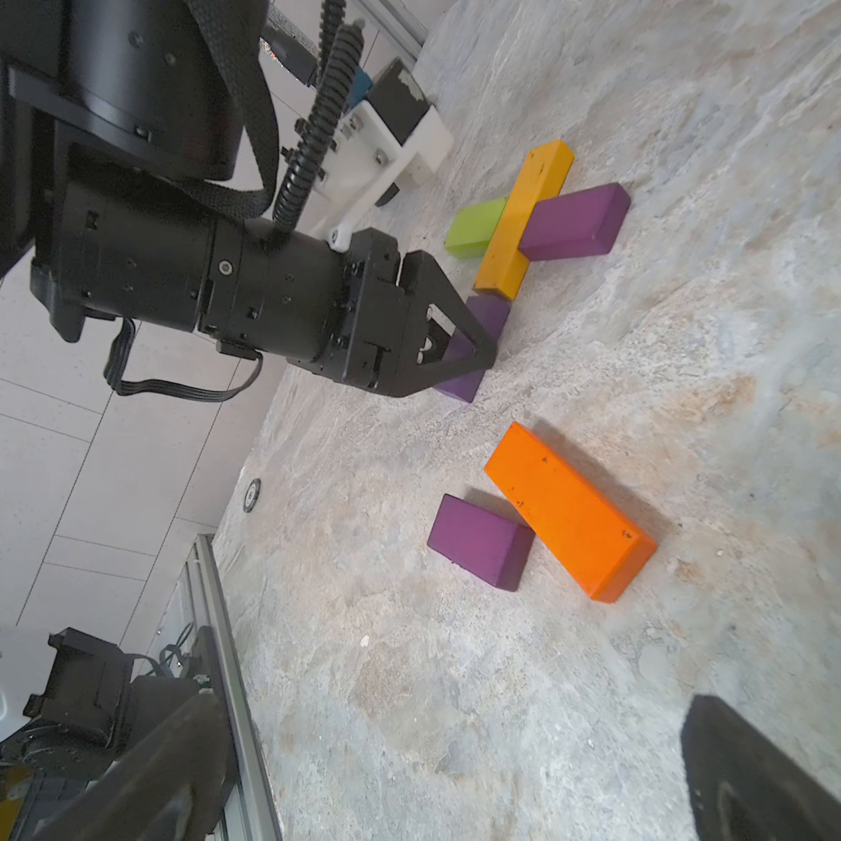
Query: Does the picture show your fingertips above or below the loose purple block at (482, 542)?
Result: below
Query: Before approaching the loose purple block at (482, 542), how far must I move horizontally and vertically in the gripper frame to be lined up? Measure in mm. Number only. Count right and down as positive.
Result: (13, 55)
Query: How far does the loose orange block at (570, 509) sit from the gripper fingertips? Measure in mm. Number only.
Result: 115
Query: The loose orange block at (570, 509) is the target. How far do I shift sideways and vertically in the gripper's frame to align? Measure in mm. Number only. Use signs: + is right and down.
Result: (47, 22)
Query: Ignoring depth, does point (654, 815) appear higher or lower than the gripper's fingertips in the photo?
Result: lower
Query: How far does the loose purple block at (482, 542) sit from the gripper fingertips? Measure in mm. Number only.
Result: 137
